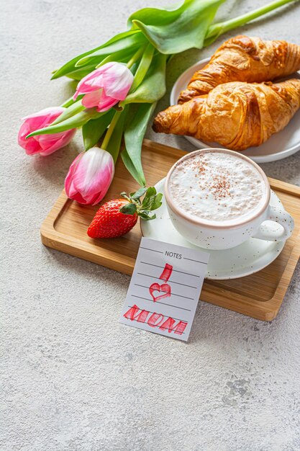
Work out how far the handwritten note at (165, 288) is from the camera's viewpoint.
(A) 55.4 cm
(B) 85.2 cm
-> B
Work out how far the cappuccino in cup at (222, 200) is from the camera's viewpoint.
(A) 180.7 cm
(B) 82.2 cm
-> B
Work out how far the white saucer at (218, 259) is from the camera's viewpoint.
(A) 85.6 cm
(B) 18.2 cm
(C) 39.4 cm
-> A
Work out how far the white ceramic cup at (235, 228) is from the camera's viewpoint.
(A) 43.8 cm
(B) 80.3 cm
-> B
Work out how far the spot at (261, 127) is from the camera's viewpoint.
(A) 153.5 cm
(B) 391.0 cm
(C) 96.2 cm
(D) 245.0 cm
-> C
